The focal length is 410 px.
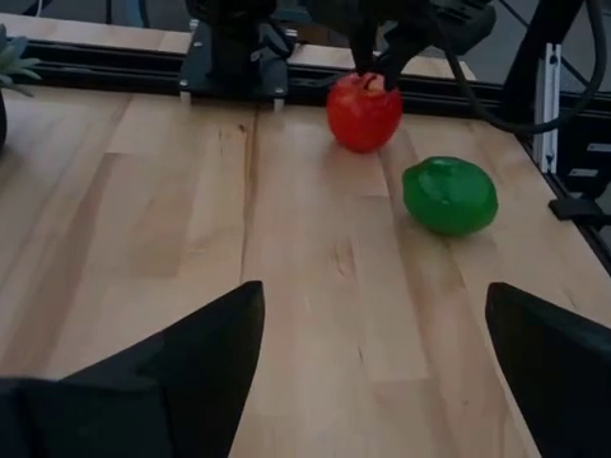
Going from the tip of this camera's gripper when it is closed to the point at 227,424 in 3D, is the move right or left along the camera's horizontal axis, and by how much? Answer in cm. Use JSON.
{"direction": "left", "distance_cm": 3.6}

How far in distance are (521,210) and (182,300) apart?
340 millimetres

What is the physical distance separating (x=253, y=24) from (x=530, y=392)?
47.1cm

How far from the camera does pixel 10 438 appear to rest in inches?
1.45

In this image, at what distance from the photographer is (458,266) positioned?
1.153 ft

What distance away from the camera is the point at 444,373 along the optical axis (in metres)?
0.280

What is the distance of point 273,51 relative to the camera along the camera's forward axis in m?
0.523

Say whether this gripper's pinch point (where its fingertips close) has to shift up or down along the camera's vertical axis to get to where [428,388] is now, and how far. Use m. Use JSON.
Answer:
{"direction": "down", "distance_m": 0.089}

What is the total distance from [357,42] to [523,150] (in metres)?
0.264

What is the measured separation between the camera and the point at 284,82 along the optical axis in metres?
0.498

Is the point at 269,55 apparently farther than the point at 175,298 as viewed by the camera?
Yes

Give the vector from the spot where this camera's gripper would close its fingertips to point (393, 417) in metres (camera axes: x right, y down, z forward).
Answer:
(0.036, 0.101, 0.149)

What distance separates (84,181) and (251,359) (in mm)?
354

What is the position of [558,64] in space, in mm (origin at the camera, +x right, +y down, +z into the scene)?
(305, -200, 469)

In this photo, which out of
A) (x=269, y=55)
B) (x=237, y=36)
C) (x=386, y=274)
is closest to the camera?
(x=386, y=274)

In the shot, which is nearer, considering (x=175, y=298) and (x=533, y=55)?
(x=175, y=298)

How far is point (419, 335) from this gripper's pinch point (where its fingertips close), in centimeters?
21.1

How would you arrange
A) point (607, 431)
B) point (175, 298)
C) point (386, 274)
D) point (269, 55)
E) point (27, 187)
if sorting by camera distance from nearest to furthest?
point (607, 431)
point (175, 298)
point (386, 274)
point (27, 187)
point (269, 55)

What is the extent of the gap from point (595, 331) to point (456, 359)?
9.33 inches

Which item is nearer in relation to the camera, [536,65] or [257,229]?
[257,229]

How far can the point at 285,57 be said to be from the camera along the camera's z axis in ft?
1.726

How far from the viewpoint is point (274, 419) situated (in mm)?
253

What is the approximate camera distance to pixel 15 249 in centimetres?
33.0

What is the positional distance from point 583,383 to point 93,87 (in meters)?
0.550

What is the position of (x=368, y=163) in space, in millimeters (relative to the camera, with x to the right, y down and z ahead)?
(69, -71, 443)

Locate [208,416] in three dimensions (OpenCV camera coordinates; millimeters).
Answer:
(-17, 33, 74)

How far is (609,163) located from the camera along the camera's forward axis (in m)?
0.578
